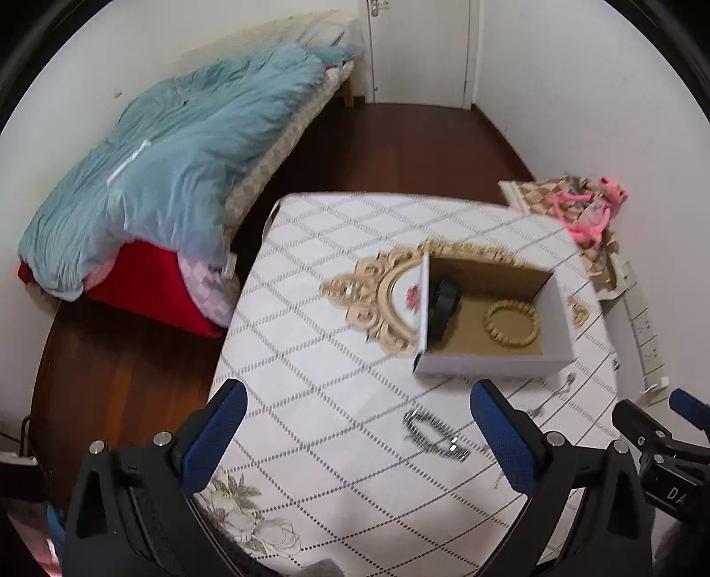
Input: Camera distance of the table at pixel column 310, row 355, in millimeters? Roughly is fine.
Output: 319 millimetres
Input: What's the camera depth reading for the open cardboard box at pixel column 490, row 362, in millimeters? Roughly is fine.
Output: 240 millimetres
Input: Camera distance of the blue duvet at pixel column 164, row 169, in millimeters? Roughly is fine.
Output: 352 millimetres
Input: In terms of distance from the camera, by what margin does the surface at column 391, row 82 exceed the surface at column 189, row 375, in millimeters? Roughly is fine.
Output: 935 millimetres
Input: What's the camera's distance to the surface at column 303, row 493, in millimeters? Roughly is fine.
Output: 233 millimetres
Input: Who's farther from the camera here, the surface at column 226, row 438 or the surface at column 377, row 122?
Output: the surface at column 377, row 122
